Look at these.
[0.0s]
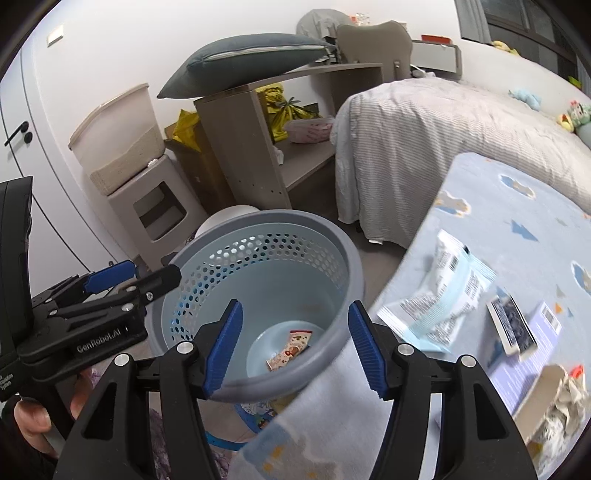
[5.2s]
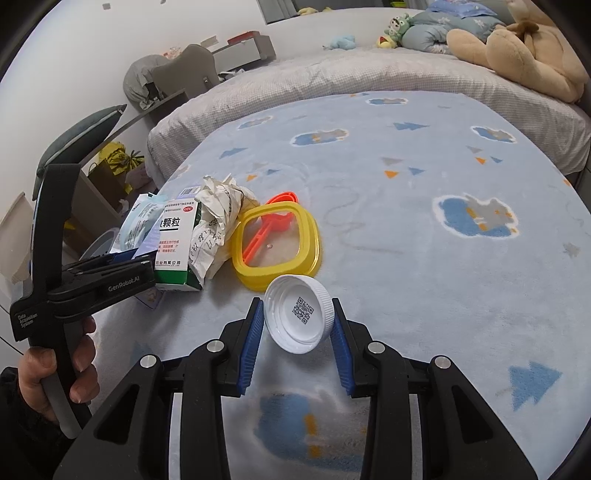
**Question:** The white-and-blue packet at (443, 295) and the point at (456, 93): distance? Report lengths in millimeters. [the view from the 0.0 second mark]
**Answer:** 888 mm

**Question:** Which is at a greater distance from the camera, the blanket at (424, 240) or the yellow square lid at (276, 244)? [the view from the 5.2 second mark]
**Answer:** The yellow square lid

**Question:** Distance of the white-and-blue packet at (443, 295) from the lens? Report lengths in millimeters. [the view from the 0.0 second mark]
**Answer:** 147 mm

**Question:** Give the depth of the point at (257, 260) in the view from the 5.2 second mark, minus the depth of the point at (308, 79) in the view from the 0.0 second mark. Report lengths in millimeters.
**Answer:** -1145 mm

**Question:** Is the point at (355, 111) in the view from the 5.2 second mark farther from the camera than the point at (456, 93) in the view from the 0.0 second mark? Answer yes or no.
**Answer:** No

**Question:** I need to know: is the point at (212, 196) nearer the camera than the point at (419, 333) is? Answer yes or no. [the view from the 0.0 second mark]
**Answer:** No

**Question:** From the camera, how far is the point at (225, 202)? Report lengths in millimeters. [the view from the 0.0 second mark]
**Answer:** 949 mm

